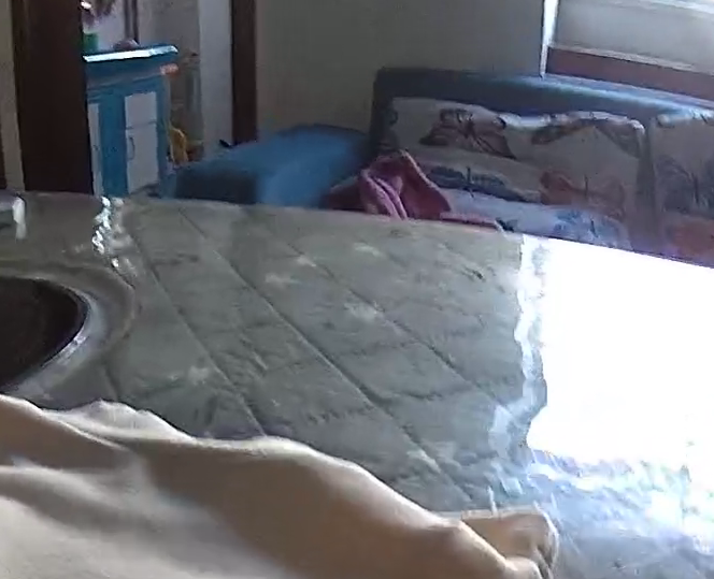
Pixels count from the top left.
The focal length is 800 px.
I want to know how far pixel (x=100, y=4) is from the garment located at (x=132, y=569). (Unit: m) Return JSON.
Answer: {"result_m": 4.105}
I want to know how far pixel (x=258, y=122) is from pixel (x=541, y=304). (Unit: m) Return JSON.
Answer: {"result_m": 1.932}
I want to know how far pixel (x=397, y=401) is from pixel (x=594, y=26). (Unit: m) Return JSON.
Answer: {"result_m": 2.485}
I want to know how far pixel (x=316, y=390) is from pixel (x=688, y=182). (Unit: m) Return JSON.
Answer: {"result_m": 1.622}
